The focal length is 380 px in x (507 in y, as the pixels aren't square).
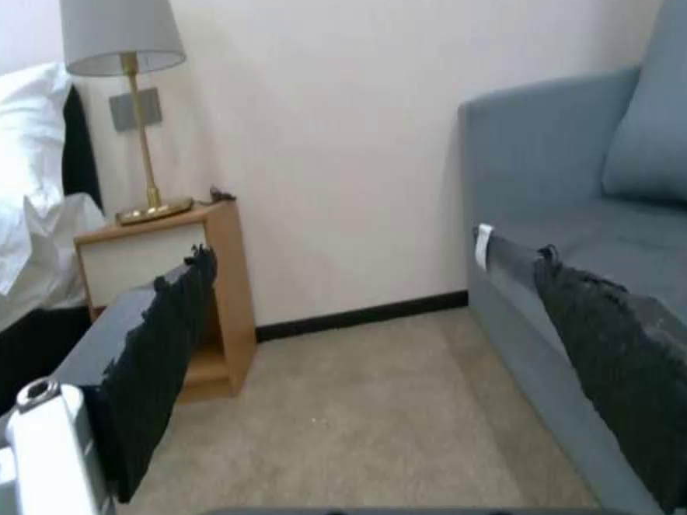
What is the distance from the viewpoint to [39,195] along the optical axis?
108.8 cm

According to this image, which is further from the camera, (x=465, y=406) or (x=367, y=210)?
(x=367, y=210)

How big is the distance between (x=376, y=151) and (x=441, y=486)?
886 millimetres

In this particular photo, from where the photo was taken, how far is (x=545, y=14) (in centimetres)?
128.8

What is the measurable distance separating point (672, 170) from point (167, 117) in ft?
4.965

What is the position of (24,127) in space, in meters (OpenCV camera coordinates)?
(-0.986, -0.301, 1.154)

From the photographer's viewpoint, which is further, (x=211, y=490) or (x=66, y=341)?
(x=66, y=341)

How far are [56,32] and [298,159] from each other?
0.898 m

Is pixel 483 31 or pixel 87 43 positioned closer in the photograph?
pixel 87 43

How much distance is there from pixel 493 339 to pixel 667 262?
523 millimetres

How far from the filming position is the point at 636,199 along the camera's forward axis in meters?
1.040

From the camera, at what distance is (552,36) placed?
4.255 ft

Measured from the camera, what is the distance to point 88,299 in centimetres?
110.2

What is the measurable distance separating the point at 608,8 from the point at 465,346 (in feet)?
3.253

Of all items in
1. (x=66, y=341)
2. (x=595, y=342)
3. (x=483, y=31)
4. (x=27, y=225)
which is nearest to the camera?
(x=595, y=342)

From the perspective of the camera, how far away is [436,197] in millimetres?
1388

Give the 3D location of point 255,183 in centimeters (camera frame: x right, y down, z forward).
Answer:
(-32.5, -20.4, 139.2)

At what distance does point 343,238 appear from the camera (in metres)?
1.415

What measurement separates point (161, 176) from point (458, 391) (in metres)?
1.167

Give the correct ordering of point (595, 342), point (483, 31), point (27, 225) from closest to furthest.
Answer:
point (595, 342) → point (27, 225) → point (483, 31)

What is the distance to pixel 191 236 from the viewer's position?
107.6 cm

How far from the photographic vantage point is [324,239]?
1.417 metres

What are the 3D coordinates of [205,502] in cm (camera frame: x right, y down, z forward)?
(-30.2, 40.4, 81.5)
